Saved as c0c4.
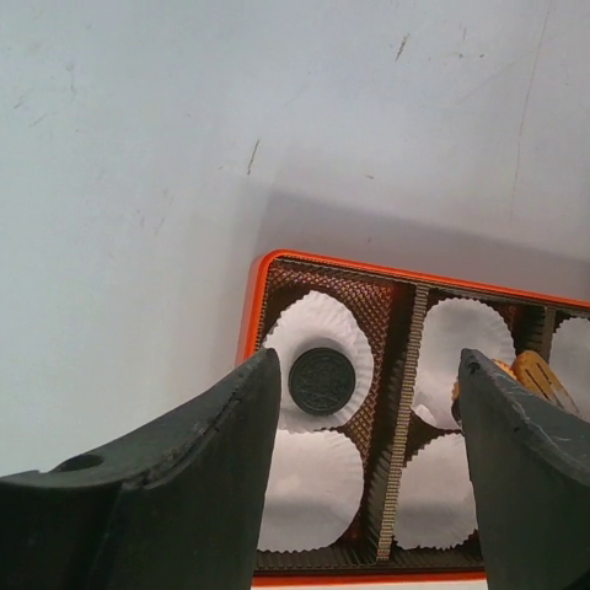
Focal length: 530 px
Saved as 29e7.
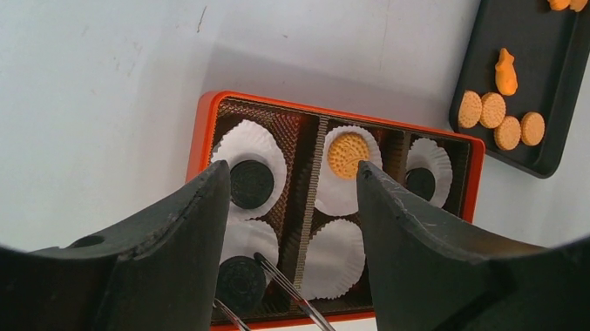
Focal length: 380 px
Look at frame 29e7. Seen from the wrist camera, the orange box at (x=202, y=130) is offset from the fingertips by 7.6 centimetres to the left.
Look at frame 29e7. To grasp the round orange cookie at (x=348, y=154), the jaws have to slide right.
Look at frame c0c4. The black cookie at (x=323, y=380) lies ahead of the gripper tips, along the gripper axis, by 10.4 centimetres.
